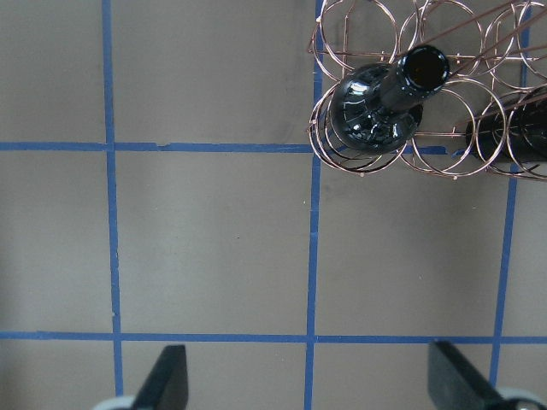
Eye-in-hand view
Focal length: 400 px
In the robot's wrist image, does the tool tip move up or down to aim at the bottle near 374,113?
up
how far ahead along the gripper direction is the bottle near 374,113
0.133 m
Where does the bottle near 374,113 sit, left or right, with respect to the gripper?
right
